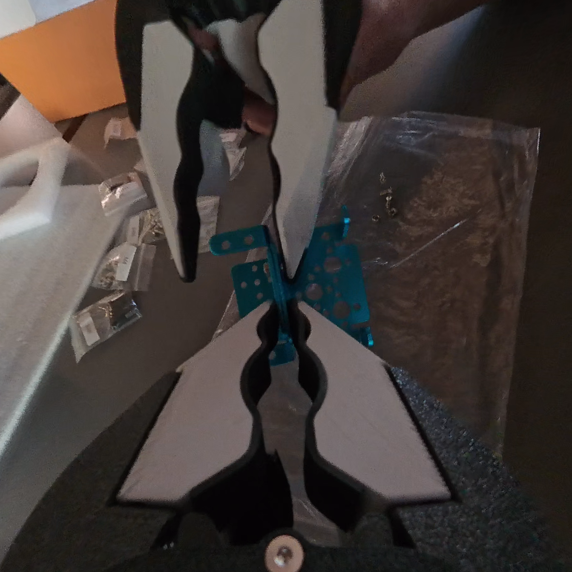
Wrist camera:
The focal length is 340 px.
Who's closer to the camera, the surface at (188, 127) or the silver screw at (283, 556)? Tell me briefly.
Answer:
That's the silver screw at (283, 556).
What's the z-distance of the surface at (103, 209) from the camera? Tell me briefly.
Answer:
About 33.6 cm.
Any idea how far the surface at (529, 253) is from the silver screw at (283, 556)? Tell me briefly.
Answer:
Straight line: 21.5 cm.
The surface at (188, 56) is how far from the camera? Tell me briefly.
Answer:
I'd estimate 15.1 cm.
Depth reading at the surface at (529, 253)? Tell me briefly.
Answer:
Approximately 20.0 cm.
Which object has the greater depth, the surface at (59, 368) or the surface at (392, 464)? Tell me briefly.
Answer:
The surface at (59, 368).
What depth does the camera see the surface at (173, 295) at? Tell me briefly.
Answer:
26.2 cm from the camera.
